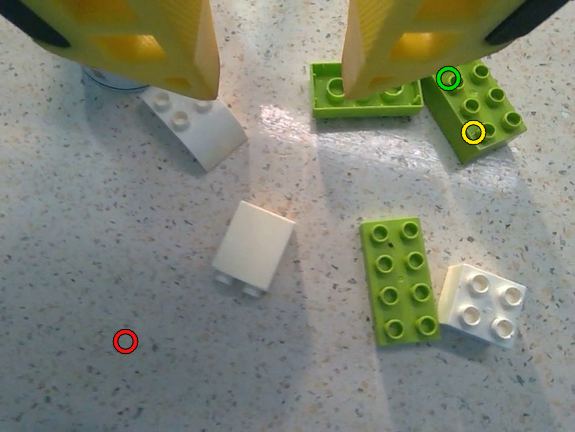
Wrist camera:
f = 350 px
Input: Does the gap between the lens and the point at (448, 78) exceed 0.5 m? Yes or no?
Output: No
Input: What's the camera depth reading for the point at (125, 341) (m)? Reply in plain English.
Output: Maybe 0.185 m.
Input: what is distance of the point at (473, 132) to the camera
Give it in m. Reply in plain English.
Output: 0.189 m.
